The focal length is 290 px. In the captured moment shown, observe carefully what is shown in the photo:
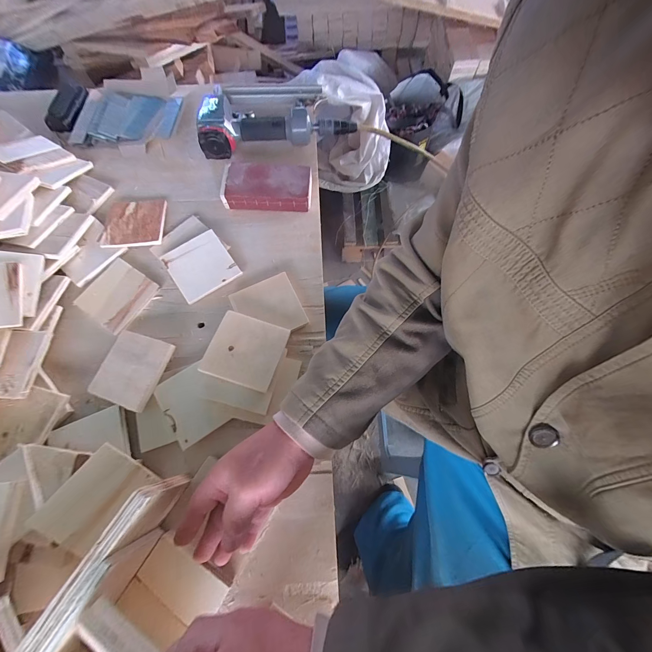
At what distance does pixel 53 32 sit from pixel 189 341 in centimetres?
119.3

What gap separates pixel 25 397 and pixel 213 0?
2.905ft

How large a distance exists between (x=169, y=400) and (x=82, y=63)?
123.5cm

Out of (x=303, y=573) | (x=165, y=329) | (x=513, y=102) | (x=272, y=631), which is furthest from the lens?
(x=165, y=329)

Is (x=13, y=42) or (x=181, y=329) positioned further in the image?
(x=13, y=42)

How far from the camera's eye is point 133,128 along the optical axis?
539 millimetres

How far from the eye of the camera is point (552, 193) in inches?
6.84

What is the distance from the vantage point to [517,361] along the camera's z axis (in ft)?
0.781

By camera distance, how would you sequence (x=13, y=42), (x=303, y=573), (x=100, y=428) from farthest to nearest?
(x=13, y=42)
(x=100, y=428)
(x=303, y=573)

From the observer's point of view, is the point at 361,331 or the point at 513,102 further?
the point at 361,331

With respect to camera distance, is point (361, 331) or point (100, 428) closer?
point (361, 331)

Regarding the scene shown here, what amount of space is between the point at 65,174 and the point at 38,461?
0.458 meters

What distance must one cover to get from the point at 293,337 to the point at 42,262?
38.4cm

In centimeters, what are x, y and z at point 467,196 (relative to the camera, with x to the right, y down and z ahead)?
(9.8, -9.0, 19.9)

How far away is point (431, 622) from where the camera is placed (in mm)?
217

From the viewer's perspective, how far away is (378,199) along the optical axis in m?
1.170

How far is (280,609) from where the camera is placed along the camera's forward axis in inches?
12.72

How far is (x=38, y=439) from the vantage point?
0.366 meters

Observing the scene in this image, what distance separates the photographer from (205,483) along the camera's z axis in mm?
293

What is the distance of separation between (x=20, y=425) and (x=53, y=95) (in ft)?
2.054

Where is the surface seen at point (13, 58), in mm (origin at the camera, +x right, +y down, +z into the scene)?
(-1005, -861, 927)

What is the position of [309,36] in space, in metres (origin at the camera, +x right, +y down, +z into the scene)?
(-0.087, -1.486, 1.484)

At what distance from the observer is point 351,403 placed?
0.302 metres
